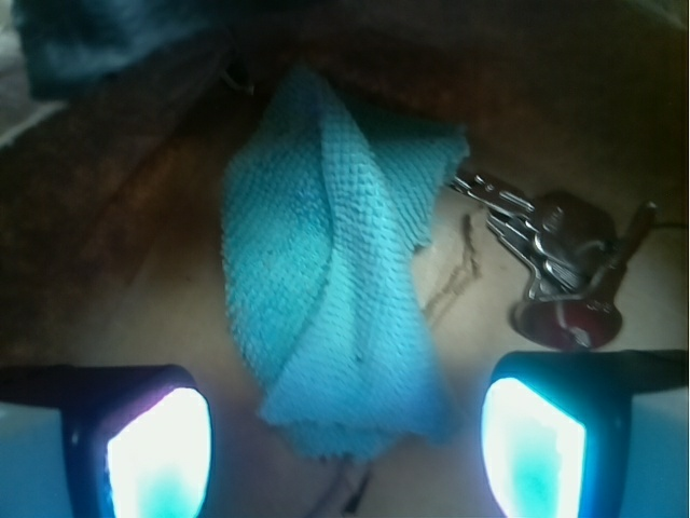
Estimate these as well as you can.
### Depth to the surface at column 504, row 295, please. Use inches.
5.0

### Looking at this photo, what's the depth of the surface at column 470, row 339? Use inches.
5.0

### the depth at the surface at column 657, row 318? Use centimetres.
12.0

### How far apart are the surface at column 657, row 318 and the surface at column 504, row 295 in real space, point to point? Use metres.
0.059

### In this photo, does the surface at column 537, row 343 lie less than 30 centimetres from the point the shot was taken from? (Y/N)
Y.

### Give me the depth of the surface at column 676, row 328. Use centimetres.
12.0

